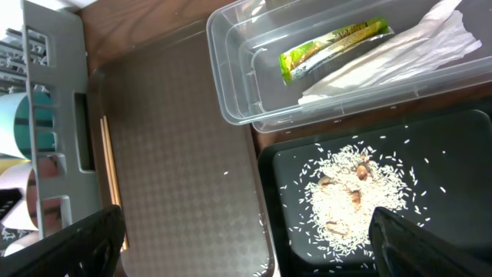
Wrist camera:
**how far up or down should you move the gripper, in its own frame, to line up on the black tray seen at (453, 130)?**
down: 3.7 centimetres

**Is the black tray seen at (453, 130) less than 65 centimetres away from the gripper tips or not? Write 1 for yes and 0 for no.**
1

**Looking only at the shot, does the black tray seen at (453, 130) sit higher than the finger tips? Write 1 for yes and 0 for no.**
1

